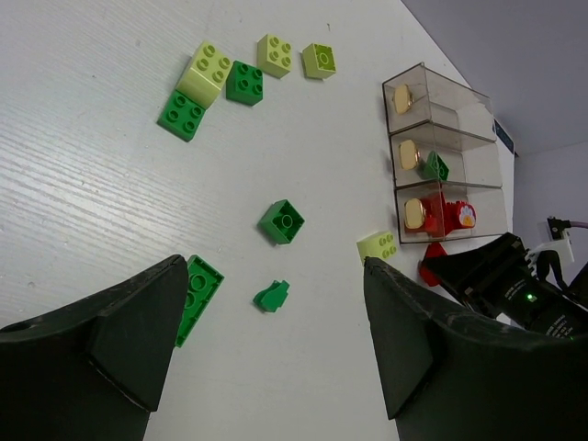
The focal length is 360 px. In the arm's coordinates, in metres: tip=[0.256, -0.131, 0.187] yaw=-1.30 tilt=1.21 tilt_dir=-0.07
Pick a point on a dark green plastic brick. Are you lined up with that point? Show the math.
Dark green plastic brick: at (180, 118)
Going straight down, the gripper lands at: (133, 277)
Error right in the image ≈ 0.023 m
Error up in the image ≈ 0.137 m
Image right, in the arm's axes = (cos(yaw), sin(yaw)) = (cos(-1.30), sin(-1.30)) = (0.267, -0.964)
Image up, in the arm's axes = (-sin(yaw), cos(yaw)) = (0.964, 0.267)
Move = error right * image right + error up * image up = 0.023 * (0.267, -0.964) + 0.137 * (0.964, 0.267) = (0.138, 0.014) m
Goal = tip + move = (0.256, -0.131) + (0.138, 0.014) = (0.394, -0.117) m
Distance to move = sqrt(0.138^2 + 0.014^2) = 0.139 m
Lined up (within 0.02 m)? 0.139 >= 0.02, so no
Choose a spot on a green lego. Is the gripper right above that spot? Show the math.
Green lego: at (243, 89)
Going straight down, the gripper lands at: (133, 277)
Error right in the image ≈ 0.079 m
Error up in the image ≈ 0.178 m
Image right, in the arm's axes = (cos(yaw), sin(yaw)) = (cos(-1.30), sin(-1.30)) = (0.267, -0.964)
Image up, in the arm's axes = (-sin(yaw), cos(yaw)) = (0.964, 0.267)
Move = error right * image right + error up * image up = 0.079 * (0.267, -0.964) + 0.178 * (0.964, 0.267) = (0.193, -0.029) m
Goal = tip + move = (0.256, -0.131) + (0.193, -0.029) = (0.449, -0.160) m
Distance to move = sqrt(0.193^2 + (-0.029)^2) = 0.195 m
Lined up (within 0.02 m)? 0.195 >= 0.02, so no
